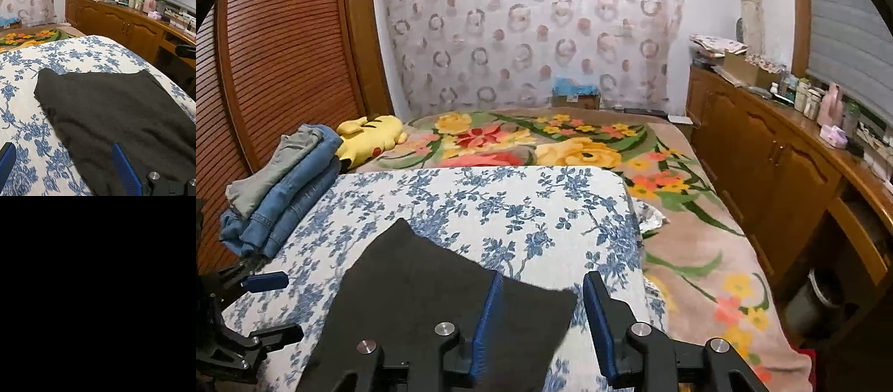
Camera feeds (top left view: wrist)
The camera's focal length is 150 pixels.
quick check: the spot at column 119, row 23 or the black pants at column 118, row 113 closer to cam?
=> black pants at column 118, row 113
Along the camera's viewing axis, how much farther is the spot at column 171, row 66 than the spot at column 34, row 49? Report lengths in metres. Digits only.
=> 0.98
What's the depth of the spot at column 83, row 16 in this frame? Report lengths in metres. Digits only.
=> 1.72
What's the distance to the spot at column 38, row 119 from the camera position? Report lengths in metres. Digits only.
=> 0.18
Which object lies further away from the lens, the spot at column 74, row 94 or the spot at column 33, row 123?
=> spot at column 74, row 94
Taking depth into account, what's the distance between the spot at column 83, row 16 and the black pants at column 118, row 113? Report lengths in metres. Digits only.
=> 1.85
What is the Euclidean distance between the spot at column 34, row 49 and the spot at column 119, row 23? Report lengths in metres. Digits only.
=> 1.31
